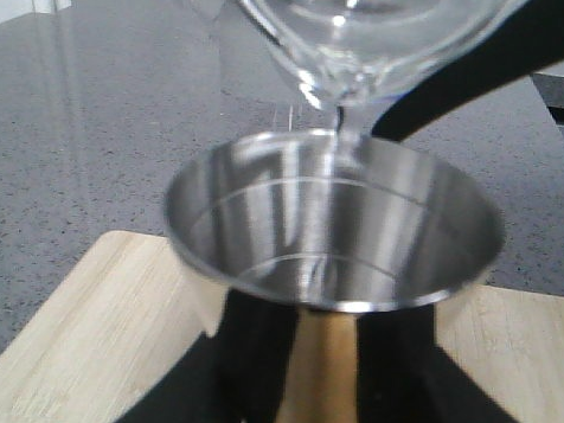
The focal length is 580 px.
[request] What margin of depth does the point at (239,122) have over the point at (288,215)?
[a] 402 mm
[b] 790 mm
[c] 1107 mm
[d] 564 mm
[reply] [a]
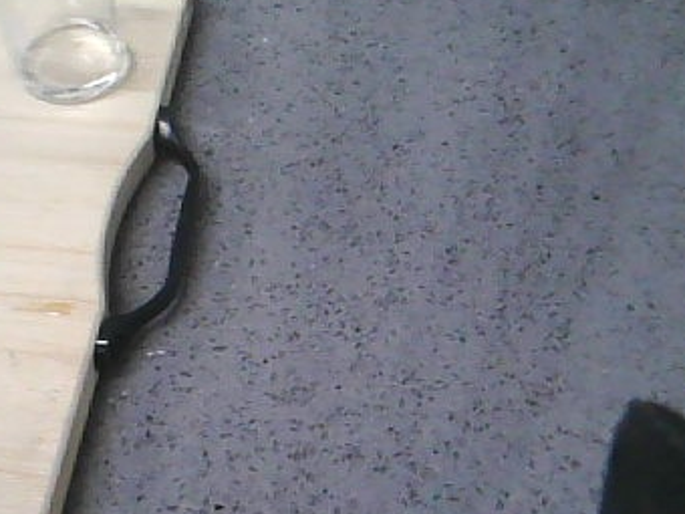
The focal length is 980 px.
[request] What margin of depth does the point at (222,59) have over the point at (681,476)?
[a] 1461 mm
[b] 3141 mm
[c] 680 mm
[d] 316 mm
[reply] [d]
